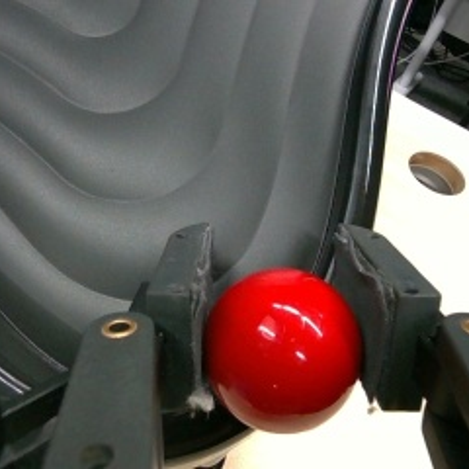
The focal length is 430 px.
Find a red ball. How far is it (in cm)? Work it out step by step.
Location: (282, 346)
Edges: (283, 268), (283, 432)
Apparent size = 432 - 268 = 164 px
True size ≈ 3.3 cm
Distance from the camera = focal length * true size / apparent size = 430 * 3.3 / 164 = 8.7 cm
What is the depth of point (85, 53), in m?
0.18
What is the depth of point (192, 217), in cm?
16.8
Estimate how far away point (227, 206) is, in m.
0.17
